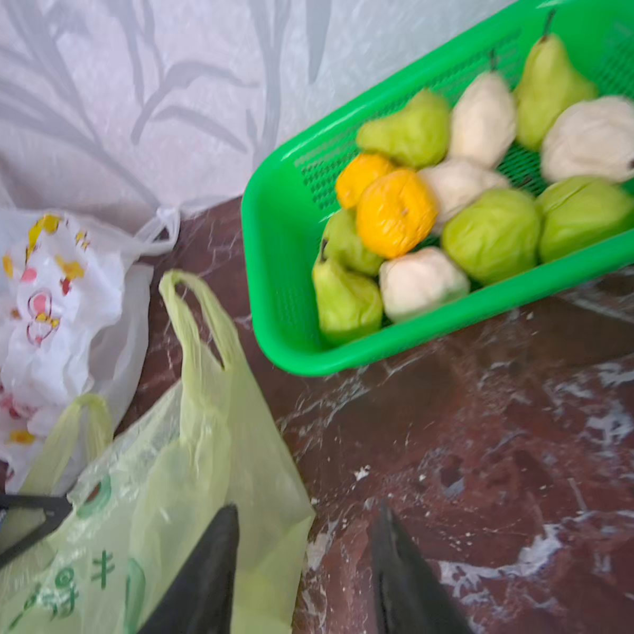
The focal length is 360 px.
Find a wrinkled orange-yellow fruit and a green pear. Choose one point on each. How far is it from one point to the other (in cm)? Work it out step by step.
Wrinkled orange-yellow fruit: at (395, 212), depth: about 29.7 cm
Green pear: at (410, 135), depth: about 33.9 cm
Gap across the image: about 8.4 cm
Depth gap = 33.9 - 29.7 = 4.2 cm
Total distance = sqrt(gap across the image^2 + depth gap^2) = sqrt(8.4^2 + 4.2^2) = 9.4 cm
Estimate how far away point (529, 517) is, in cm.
25.6
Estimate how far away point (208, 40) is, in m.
0.423
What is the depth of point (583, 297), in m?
0.298
